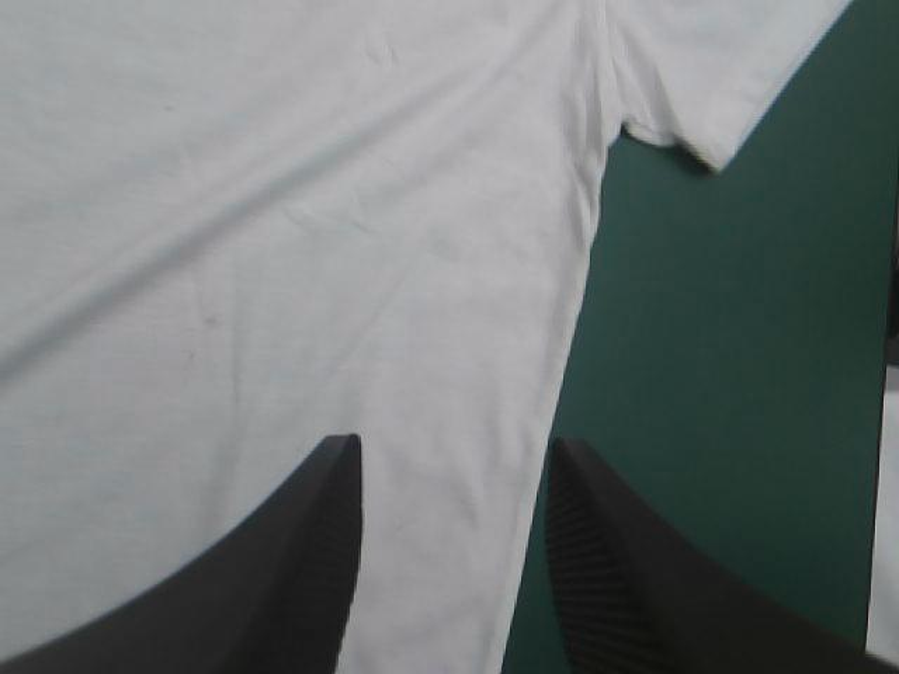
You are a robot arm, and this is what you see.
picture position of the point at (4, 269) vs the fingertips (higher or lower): higher
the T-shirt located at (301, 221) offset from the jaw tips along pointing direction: 175 mm
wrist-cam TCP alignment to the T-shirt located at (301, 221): 62 mm to the left / 5 mm up
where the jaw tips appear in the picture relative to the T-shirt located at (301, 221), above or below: below
